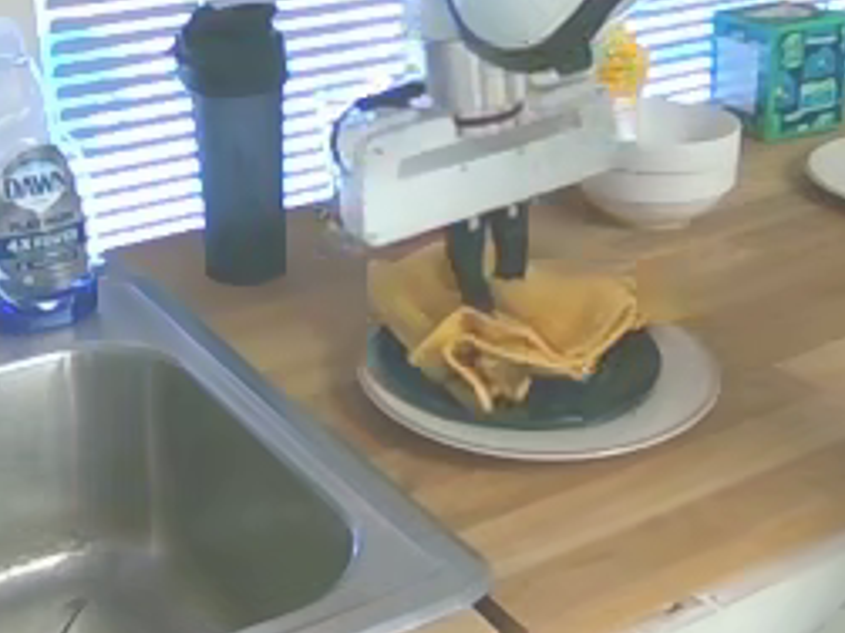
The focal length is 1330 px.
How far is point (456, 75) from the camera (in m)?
0.836
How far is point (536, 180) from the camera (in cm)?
90.7
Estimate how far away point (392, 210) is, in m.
0.868
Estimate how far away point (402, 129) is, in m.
0.850
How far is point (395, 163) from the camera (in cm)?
85.7
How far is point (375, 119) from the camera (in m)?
0.855
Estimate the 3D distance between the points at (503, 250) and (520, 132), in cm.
8.5
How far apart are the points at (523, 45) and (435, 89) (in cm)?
14.1
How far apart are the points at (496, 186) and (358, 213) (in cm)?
10.0
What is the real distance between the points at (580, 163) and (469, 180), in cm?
8.8
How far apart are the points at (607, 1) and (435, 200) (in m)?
0.221
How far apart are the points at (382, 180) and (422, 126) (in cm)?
4.3
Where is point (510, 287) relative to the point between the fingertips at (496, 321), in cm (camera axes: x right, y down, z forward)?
0.7, -2.4, -1.9
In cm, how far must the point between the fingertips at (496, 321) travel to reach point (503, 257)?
5.4
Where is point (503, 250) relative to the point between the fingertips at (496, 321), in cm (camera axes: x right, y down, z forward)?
0.0, -4.9, -3.3
